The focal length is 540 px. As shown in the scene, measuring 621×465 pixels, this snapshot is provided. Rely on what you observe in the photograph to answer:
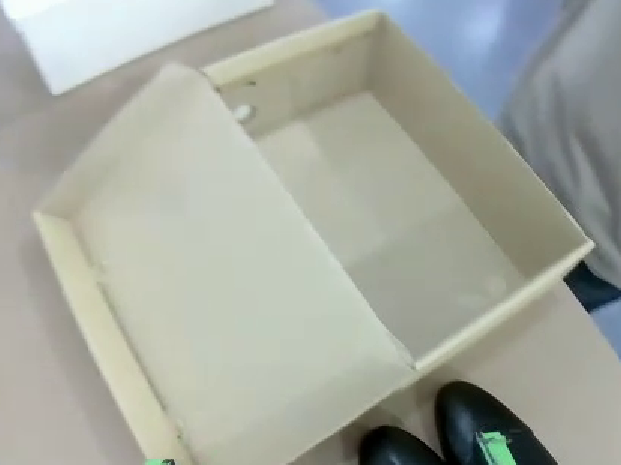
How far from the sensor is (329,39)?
551 mm

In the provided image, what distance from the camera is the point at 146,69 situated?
2.163ft

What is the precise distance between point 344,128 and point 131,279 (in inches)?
11.65

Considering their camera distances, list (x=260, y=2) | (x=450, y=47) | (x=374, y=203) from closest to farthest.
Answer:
(x=374, y=203) < (x=260, y=2) < (x=450, y=47)

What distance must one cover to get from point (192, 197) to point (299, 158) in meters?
0.16

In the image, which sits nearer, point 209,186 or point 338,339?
point 338,339

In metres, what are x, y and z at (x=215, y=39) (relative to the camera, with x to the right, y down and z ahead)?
(-0.127, -0.259, 0.691)

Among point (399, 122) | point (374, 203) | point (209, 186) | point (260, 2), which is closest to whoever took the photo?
point (209, 186)

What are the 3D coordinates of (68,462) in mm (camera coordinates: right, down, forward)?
(-224, 206, 432)

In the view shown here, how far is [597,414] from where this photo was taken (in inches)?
18.99

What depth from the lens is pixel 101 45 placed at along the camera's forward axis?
0.61m

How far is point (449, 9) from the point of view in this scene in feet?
7.66

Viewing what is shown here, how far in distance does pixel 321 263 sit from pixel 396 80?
0.28 metres

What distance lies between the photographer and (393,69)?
0.59 metres

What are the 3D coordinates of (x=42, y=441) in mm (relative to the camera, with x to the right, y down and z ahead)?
(-252, 190, 439)

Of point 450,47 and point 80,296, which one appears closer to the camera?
point 80,296

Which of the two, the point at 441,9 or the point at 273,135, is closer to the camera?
the point at 273,135

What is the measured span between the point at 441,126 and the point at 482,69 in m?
1.75

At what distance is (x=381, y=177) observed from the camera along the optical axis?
59.6 centimetres

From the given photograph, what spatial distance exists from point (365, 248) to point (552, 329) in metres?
0.22

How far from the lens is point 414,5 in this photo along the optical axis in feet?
7.62

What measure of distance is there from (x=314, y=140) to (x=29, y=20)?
35.2 centimetres

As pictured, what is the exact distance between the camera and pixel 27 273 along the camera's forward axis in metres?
0.52
